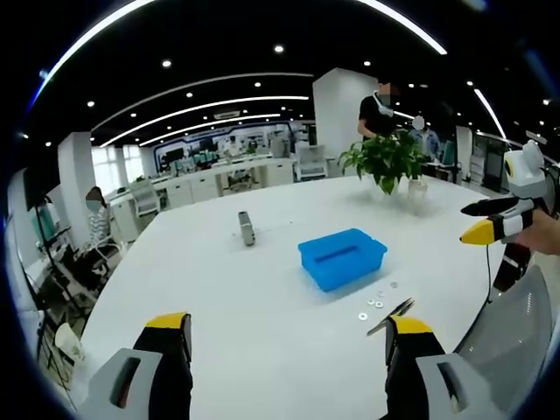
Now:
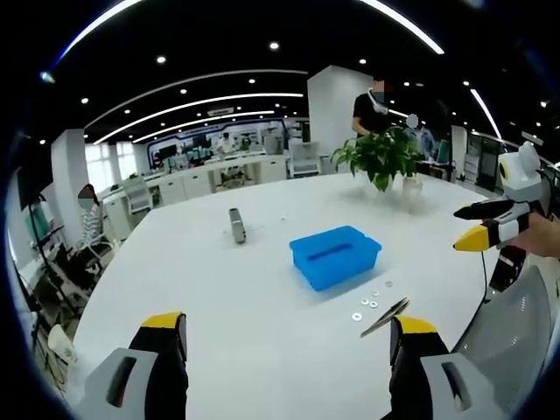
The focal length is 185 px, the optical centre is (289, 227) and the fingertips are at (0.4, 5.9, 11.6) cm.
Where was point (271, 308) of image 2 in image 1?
[279, 308]
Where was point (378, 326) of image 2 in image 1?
[382, 326]
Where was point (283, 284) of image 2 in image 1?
[291, 287]
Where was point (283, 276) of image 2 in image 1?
[291, 278]
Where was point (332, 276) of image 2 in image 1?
[339, 278]
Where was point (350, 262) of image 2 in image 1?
[357, 263]
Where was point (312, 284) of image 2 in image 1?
[320, 285]
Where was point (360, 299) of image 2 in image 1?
[367, 300]
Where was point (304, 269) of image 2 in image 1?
[313, 271]
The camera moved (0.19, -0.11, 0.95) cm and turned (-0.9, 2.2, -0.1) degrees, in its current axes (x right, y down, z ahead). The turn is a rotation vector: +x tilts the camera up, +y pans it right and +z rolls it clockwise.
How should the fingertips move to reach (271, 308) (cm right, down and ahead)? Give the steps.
In image 1: (279, 308)
Lens distortion: small
Without the rotation = (279, 308) rotated by (0.9, -2.2, 0.1) degrees = (272, 305)
Parallax in y = 305 − 308 = -3 px, too small to triangulate
Estimated depth ≈ 30.3 cm
Right of the camera ≈ -3.2 cm
Down from the camera ≈ 14.3 cm
Offset = (right, down, depth) − fingertips = (-3.2, 14.3, 30.3) − (0.4, 5.9, 11.6) = (-3.6, 8.4, 18.7) cm
Would closing now pinch that exact spot? no
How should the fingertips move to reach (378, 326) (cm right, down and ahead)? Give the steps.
In image 1: (382, 326)
Lens distortion: too large to triangulate
Estimated depth ≈ 24.3 cm
Right of the camera ≈ 14.3 cm
Down from the camera ≈ 16.0 cm
Offset = (right, down, depth) − fingertips = (14.3, 16.0, 24.3) − (0.4, 5.9, 11.6) = (13.9, 10.1, 12.7) cm
Would closing now pinch that exact spot? no
